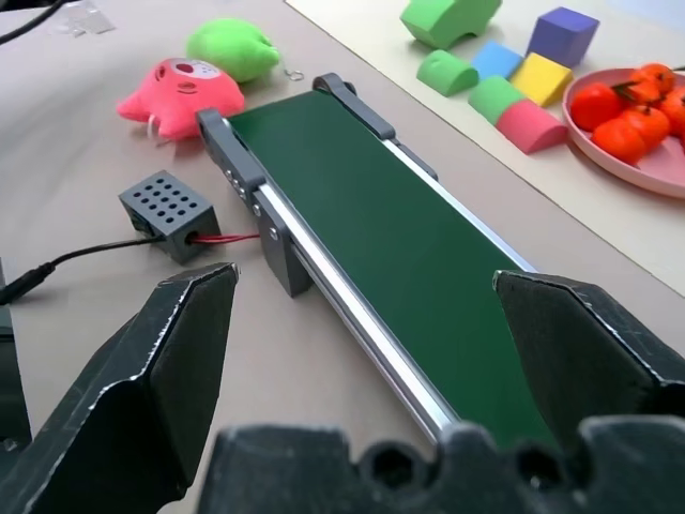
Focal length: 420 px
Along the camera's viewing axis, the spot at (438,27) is 0.480 meters out.
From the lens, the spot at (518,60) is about 0.433 meters away.
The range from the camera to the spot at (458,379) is 0.175 meters.
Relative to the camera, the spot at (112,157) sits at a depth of 0.367 meters.
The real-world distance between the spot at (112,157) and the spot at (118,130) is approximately 0.042 meters.
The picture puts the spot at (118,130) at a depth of 0.393 meters.
